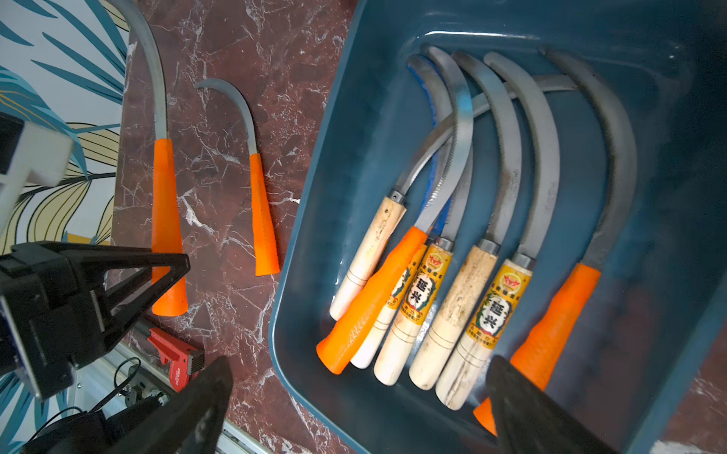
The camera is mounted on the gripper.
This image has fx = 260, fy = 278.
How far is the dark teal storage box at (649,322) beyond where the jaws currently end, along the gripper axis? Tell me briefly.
5.1 cm.
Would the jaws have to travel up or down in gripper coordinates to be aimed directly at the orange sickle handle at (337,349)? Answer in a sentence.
Move down.
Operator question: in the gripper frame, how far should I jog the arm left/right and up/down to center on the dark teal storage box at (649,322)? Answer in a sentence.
Move 17.5 cm right and 3.0 cm down.
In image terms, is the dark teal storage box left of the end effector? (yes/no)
No.
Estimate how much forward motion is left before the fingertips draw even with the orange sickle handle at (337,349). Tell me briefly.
9.9 cm along the approach axis.
